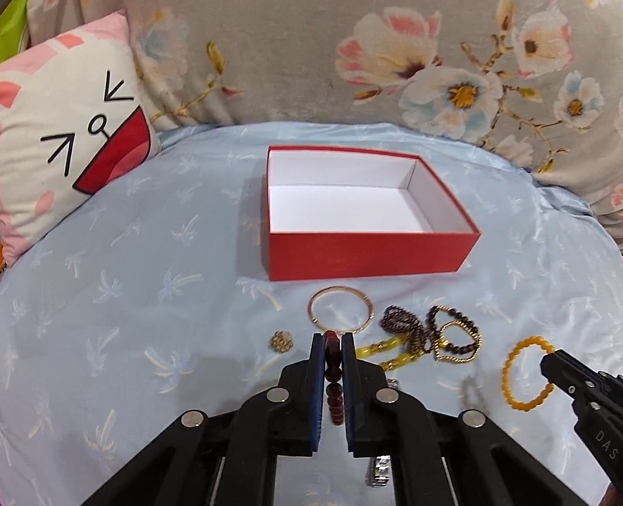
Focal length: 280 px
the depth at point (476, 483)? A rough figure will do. about 3 centimeters
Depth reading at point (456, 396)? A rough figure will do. about 20 centimeters
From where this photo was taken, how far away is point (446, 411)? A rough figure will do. about 19 centimeters
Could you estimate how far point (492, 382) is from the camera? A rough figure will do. about 21 centimeters
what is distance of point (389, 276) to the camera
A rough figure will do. about 30 centimeters
